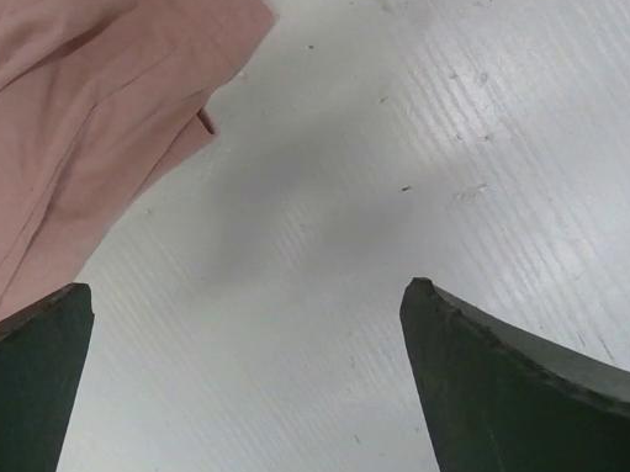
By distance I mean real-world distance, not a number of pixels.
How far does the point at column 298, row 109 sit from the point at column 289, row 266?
Straight line: 7.0 centimetres.
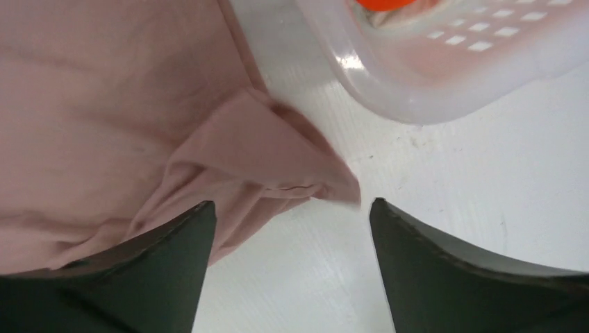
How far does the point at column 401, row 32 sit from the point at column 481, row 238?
Straight line: 20.3 centimetres.
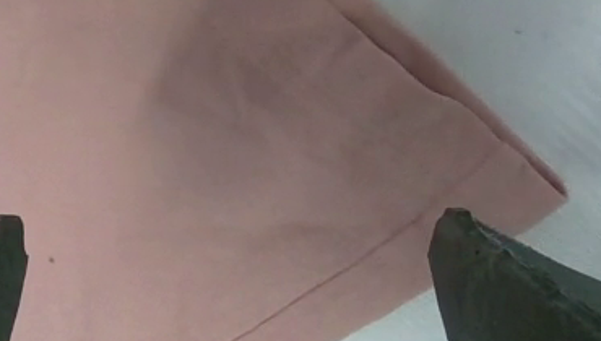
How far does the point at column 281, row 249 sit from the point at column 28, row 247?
Straight line: 10.1 centimetres.
